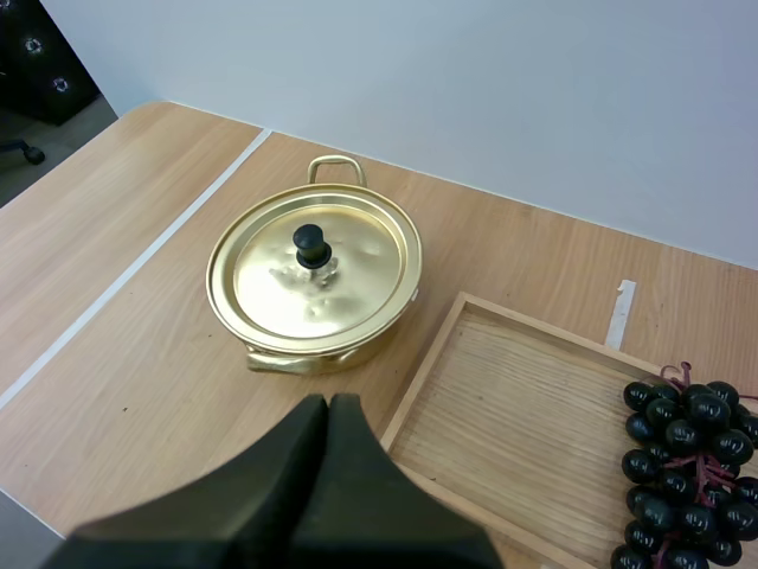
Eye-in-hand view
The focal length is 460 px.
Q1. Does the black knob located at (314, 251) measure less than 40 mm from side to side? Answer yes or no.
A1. yes

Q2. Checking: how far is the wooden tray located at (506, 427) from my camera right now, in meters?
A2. around 0.341 m

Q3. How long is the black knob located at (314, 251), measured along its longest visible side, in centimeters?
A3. around 3.2 cm

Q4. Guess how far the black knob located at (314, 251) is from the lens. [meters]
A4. around 0.345 m

